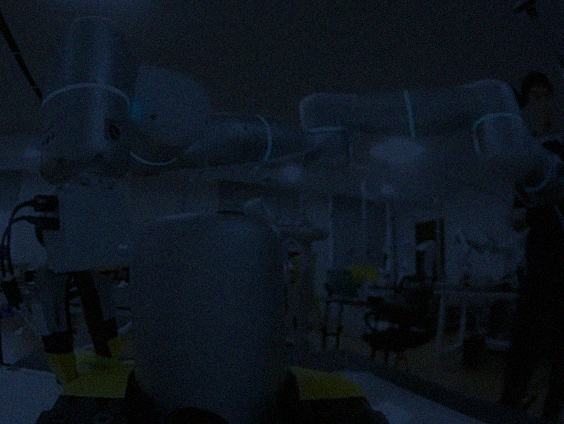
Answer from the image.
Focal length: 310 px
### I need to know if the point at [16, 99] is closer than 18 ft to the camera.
Yes.

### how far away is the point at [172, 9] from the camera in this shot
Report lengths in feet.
5.6 ft.

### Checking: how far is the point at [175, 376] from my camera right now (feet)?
0.2 ft.

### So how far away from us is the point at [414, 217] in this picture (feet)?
19.5 ft.

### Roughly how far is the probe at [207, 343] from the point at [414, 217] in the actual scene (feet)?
21.3 ft.

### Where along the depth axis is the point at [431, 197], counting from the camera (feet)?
19.0 ft.

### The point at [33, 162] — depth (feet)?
12.4 ft.

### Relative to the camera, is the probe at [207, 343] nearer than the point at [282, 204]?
Yes.

